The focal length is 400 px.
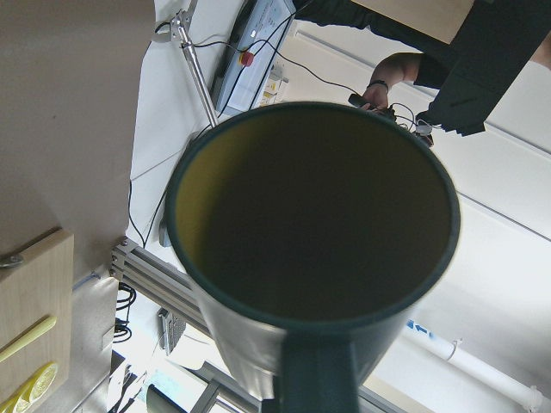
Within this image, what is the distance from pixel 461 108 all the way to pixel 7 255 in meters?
0.886

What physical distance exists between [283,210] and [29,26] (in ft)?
0.933

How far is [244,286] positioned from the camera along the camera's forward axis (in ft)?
0.509

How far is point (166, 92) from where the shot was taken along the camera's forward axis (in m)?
0.709

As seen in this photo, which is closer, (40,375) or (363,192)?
(363,192)

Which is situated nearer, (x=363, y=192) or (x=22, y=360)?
(x=363, y=192)

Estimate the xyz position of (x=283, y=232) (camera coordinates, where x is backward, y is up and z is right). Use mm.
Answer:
(-149, -9, 3)

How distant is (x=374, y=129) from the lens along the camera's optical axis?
0.385 feet

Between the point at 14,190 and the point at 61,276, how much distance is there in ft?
0.495

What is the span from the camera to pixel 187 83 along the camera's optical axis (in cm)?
75.8

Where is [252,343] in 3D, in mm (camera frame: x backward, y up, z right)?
(-91, -31, -5)

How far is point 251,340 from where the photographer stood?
89mm

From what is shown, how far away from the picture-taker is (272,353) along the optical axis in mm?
90

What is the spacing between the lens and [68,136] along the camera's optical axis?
0.398 metres

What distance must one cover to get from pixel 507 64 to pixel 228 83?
578mm

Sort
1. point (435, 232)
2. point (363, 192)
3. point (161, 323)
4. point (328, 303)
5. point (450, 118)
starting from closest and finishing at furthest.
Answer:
1. point (435, 232)
2. point (363, 192)
3. point (328, 303)
4. point (450, 118)
5. point (161, 323)

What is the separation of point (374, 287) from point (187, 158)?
7.7 centimetres

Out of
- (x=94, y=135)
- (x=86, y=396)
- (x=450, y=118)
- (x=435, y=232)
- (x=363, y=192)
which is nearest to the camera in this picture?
(x=435, y=232)

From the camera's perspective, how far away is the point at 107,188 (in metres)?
0.506

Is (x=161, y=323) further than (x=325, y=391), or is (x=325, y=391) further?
(x=161, y=323)

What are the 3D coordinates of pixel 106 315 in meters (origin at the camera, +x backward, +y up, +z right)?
(-0.700, -0.186, -0.297)

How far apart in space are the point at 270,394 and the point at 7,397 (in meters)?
0.554

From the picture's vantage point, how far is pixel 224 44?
805 millimetres
